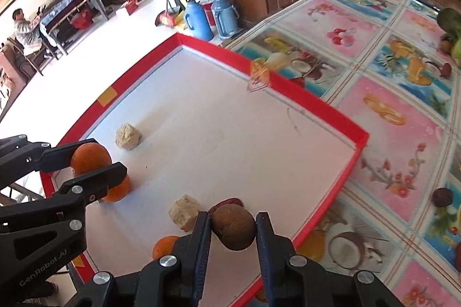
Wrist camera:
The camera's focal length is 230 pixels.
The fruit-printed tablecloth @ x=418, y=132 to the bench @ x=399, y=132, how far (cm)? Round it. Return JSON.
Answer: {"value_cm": 3}
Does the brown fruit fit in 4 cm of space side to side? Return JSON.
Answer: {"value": true}
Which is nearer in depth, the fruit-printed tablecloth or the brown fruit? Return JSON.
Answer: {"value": "brown fruit"}
